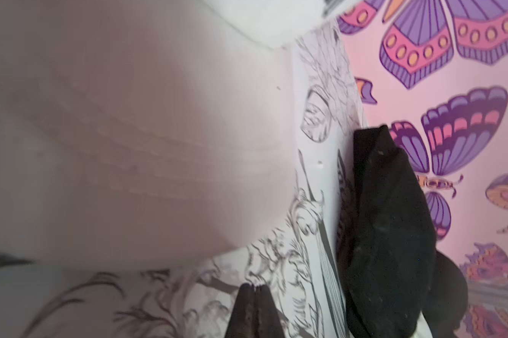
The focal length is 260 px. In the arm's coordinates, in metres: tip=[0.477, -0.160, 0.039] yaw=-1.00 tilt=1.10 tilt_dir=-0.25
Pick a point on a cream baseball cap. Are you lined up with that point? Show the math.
Cream baseball cap: at (33, 172)
Spot straight below the gripper: (209, 286)
Error right in the picture: about -0.064 m
Error up in the picture: about 0.040 m
Picture right, in the arm's axes = (cos(yaw), sin(yaw)) = (cos(-1.00), sin(-1.00)) = (0.540, -0.841)
Picture up, in the arm's axes = (-sin(yaw), cos(yaw)) = (0.841, 0.540)
Move = error right * picture right + error up * picture up = -0.064 * (0.540, -0.841) + 0.040 * (0.841, 0.540) = (-0.001, 0.075) m
Target = tip + move = (0.477, -0.160) + (-0.001, 0.075) = (0.476, -0.085) m
Distance to move = sqrt((-0.001)^2 + 0.075^2) = 0.075 m
Lined up (within 0.02 m)? 0.075 >= 0.02, so no
